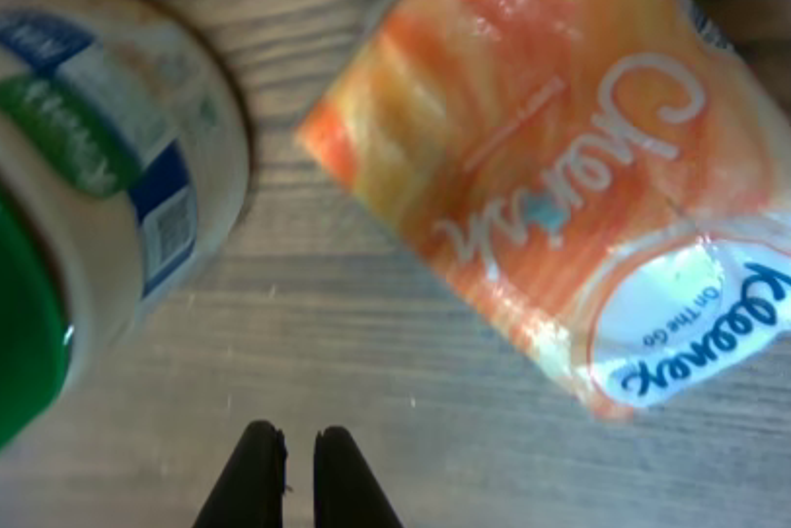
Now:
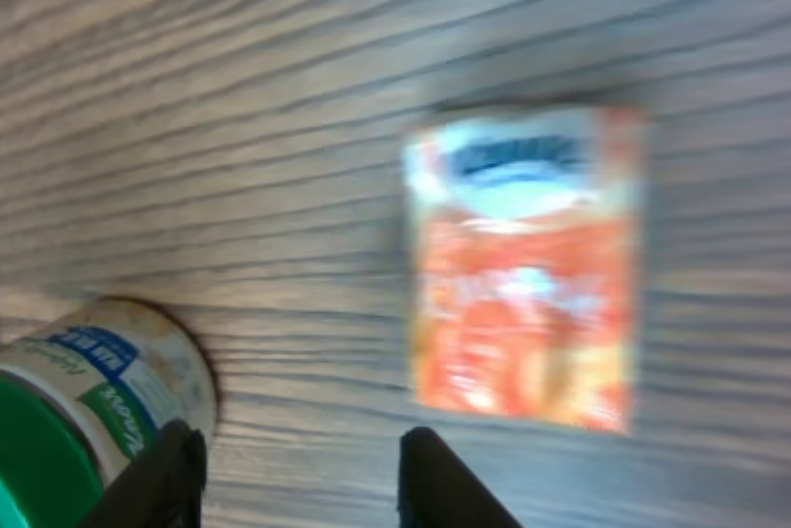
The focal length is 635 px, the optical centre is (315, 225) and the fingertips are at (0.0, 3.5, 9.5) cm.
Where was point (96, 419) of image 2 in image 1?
[13, 130]
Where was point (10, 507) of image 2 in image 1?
out of view
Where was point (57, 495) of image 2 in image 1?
out of view
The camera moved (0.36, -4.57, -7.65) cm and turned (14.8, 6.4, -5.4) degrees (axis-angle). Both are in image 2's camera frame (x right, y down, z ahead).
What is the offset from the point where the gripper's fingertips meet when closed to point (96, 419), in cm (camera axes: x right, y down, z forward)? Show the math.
In image 1: (13, 130)
Lens distortion: small
Corrected for the turn = (13, 130) rotated by (-14.8, -6.4, 5.4) degrees = (-72, 261)
Shift in x = -72 - 96 = -168 px
Pixels from centre = -72 - 315 = -387 px
Depth = (focal length * move right - pixels from centre * move ahead) / shift = (635 * 0.36 - (-387) * (-7.65)) / (-168) = (228.6 - 2960.55) / (-168) = -2731.95 / (-168) = 16.3 cm
Right of the camera = (x - centre x) * depth / focal length = (96 - 315) * 16.3 / 635 = -5.6 cm
Down from the camera = (y - centre y) * depth / focal length = (419 - 225) * 16.3 / 635 = 5.0 cm
Offset = (right, down, depth) - fingertips = (-5.6, 5.0, 16.3) - (0.0, 3.5, 9.5) = (-5.6, 1.5, 6.8) cm
Would closing now pinch that exact spot? no
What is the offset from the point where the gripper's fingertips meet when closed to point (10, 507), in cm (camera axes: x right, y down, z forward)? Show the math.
In image 1: out of view, so can't triangulate
Depth by eye ~ 13.7 cm
Right of the camera ~ -6.7 cm
Down from the camera ~ 6.2 cm
Offset = (right, down, depth) - fingertips = (-6.7, 6.2, 13.7) - (0.0, 3.5, 9.5) = (-6.7, 2.7, 4.2) cm
Would closing now pinch that exact spot? no
